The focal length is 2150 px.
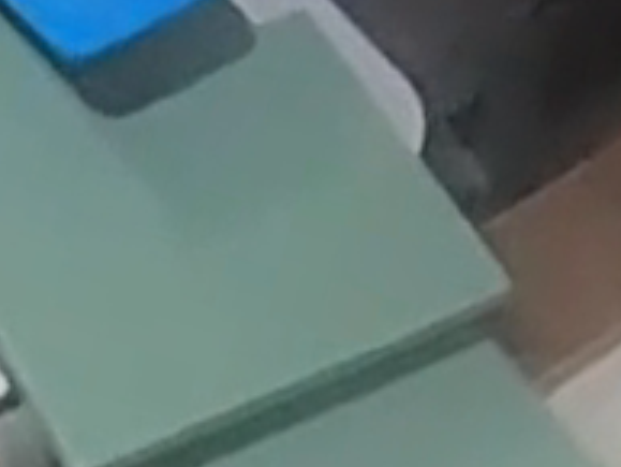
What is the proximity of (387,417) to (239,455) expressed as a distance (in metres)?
0.060

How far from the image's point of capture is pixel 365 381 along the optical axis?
0.842 m

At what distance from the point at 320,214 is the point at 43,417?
145mm

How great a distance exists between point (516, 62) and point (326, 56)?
0.197m

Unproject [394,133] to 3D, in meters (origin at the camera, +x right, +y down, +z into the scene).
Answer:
(0.034, -0.040, 0.875)

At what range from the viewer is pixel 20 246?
840 millimetres

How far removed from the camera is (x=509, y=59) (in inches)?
41.71

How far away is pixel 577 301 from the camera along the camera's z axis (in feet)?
3.016

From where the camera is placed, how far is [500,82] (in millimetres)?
1058

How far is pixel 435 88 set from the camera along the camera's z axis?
1020mm

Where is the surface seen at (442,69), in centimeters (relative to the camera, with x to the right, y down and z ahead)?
(6.1, -7.7, 101.5)

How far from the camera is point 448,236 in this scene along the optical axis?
854 millimetres

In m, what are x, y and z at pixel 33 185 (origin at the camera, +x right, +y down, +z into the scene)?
(-0.111, -0.019, 0.855)

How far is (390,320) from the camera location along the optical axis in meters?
0.843

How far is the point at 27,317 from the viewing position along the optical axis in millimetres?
827

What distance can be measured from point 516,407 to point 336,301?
0.080 m

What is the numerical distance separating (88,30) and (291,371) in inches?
6.02
